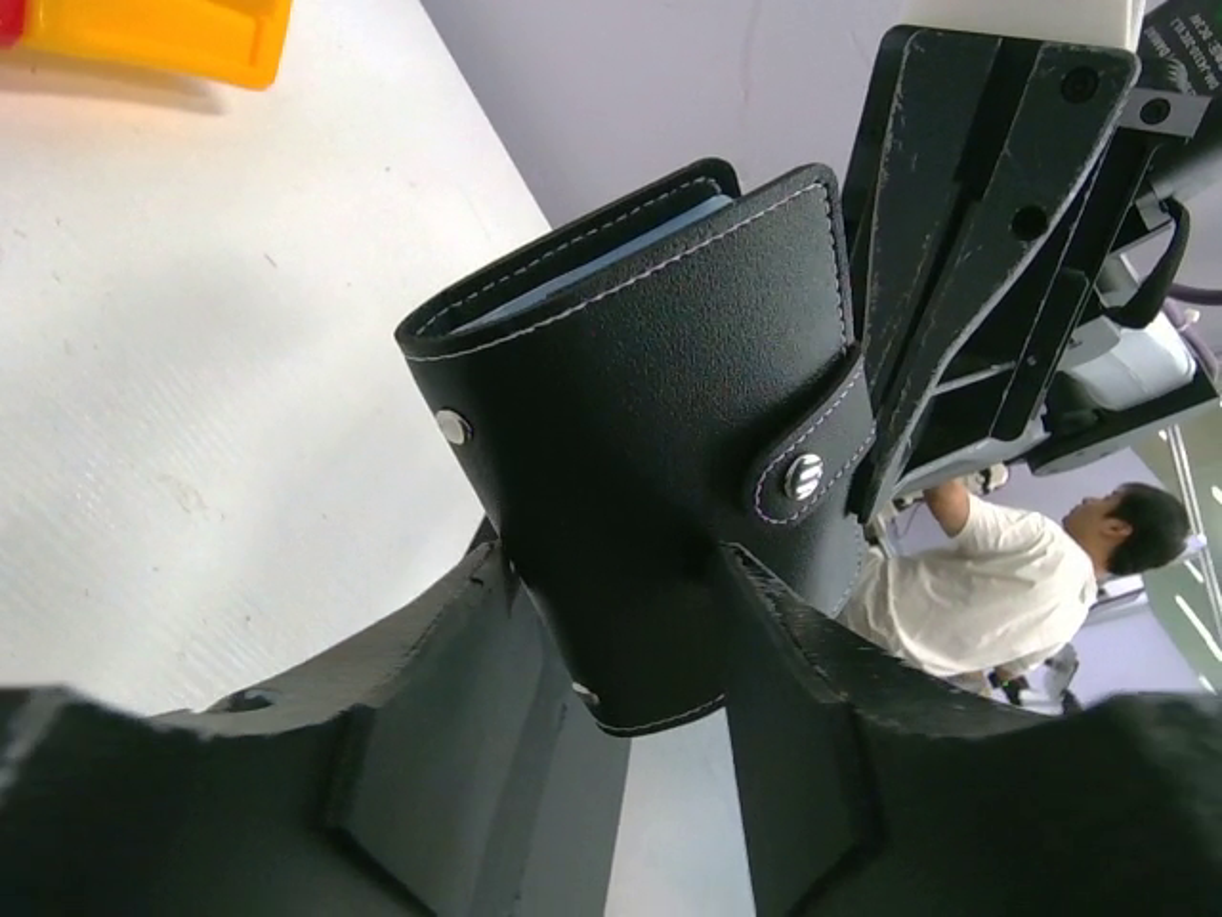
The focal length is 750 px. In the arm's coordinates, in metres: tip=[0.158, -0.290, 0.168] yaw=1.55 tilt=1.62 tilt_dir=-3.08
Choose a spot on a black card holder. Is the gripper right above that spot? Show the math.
Black card holder: at (642, 383)
Where the gripper would land: (100, 741)
Gap right in the image ≈ -0.031 m (measured parallel to the ground, though from here the point appears right of the landing spot)
Gap up in the image ≈ 0.004 m
Image right, in the arm's axes = (cos(yaw), sin(yaw)) = (cos(1.55), sin(1.55)) = (0.021, 1.000)
Image up, in the arm's axes = (-sin(yaw), cos(yaw)) = (-1.000, 0.021)
Move = gap right × image right + gap up × image up = -0.031 × (0.021, 1.000) + 0.004 × (-1.000, 0.021) = (-0.005, -0.031) m
New position = tip + move = (0.158, -0.290) + (-0.005, -0.031) = (0.153, -0.321) m
Length of the move = √((-0.005)² + (-0.031)²) = 0.031 m
Lined up (within 0.02 m)? 0.031 ≥ 0.02, so no
